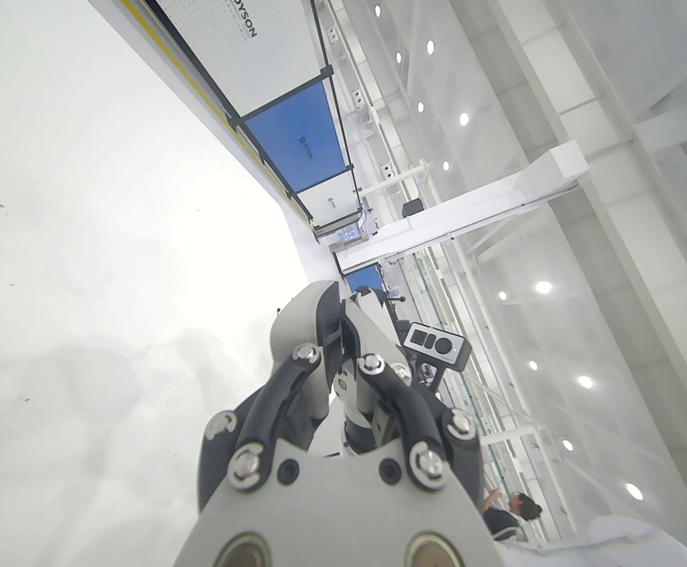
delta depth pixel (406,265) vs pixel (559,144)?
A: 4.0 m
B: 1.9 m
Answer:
B
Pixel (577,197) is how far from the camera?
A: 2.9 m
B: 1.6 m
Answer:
A
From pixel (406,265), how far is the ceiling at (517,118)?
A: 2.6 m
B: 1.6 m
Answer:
A
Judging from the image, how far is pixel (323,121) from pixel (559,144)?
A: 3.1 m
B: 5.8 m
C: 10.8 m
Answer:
A
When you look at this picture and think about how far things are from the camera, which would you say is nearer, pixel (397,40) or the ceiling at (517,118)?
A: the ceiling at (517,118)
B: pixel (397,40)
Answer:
A
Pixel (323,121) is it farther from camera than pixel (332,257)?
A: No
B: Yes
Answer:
A
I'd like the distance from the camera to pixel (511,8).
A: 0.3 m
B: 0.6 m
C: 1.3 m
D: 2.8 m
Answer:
D
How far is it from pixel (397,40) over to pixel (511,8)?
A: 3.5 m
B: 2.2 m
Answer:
B
